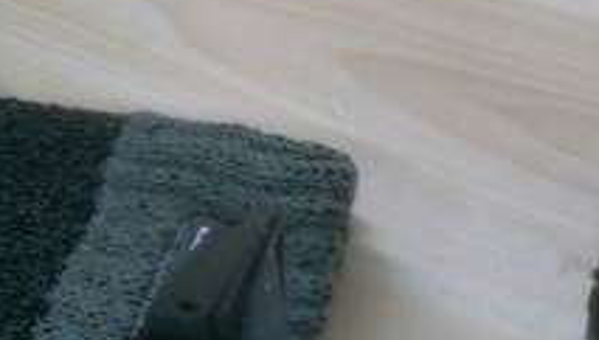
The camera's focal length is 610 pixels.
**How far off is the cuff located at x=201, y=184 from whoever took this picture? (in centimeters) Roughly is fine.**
Measured from the camera, the cuff located at x=201, y=184 is 15 cm away.

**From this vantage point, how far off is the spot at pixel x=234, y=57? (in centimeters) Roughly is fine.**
The camera's distance to the spot at pixel x=234, y=57 comes out to 20 cm.

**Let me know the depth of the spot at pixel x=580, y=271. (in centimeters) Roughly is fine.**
Looking through the camera, the spot at pixel x=580, y=271 is about 15 cm away.

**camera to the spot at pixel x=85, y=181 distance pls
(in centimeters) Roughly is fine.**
The spot at pixel x=85, y=181 sits 17 cm from the camera.

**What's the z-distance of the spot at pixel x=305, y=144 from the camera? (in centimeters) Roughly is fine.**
The distance between the lens and the spot at pixel x=305, y=144 is 15 cm.

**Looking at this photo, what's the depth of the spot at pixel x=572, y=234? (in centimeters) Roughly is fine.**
The camera is separated from the spot at pixel x=572, y=234 by 15 cm.

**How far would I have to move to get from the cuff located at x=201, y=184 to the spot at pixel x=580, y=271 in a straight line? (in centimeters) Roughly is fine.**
Straight-line distance, the cuff located at x=201, y=184 to the spot at pixel x=580, y=271: 10 cm.

